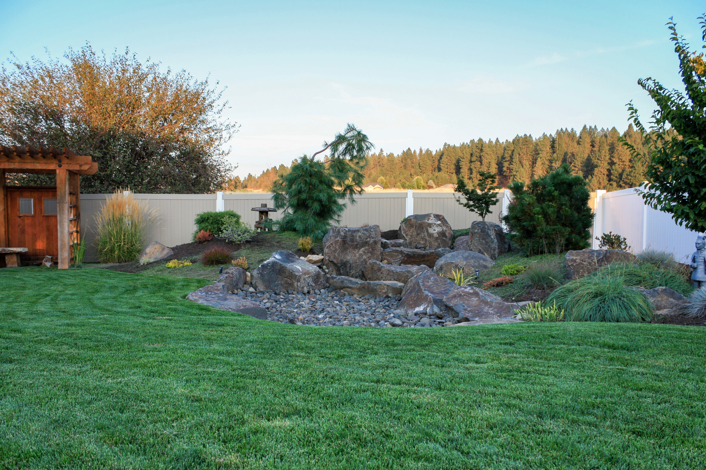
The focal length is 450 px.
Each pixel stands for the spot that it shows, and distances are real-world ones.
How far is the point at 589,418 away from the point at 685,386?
931 mm

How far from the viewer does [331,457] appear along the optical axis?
180 cm

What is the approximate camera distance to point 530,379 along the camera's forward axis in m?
2.79

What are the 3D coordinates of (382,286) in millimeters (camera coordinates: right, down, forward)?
(525, 924, 8070)

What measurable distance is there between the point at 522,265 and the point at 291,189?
609 cm

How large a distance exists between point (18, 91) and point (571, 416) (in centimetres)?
1755

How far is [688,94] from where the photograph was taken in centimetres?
413

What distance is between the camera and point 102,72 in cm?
1490

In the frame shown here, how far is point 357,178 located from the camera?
12.2m

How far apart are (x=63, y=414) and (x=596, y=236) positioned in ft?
37.0

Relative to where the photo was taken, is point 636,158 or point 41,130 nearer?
point 636,158

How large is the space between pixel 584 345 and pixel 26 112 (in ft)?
54.8

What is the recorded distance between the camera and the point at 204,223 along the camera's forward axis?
11.9 metres

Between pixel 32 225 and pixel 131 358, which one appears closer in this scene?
pixel 131 358

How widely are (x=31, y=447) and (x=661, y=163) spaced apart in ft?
16.7

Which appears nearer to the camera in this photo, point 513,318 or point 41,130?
point 513,318

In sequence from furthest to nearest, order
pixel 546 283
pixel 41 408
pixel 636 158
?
pixel 546 283 → pixel 636 158 → pixel 41 408

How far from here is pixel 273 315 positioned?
670 centimetres

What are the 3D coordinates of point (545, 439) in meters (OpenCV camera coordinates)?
(0.84, 0.89, 1.96)

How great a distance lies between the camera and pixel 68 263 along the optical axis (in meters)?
9.79

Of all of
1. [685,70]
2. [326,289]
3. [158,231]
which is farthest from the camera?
[158,231]

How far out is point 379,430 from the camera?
80.2 inches

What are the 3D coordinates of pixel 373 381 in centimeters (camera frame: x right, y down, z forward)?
(13, 89, 273)
